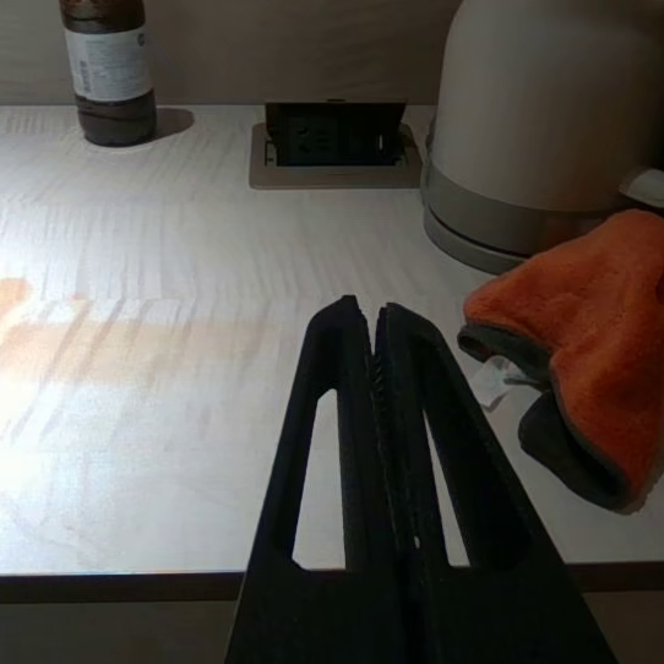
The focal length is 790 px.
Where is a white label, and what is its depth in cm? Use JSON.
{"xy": [108, 61], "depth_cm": 61.0}
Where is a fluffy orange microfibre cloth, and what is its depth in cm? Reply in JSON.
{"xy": [576, 315], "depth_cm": 36.8}
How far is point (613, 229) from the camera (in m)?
0.37
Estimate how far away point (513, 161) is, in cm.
45.1
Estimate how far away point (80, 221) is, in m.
0.54
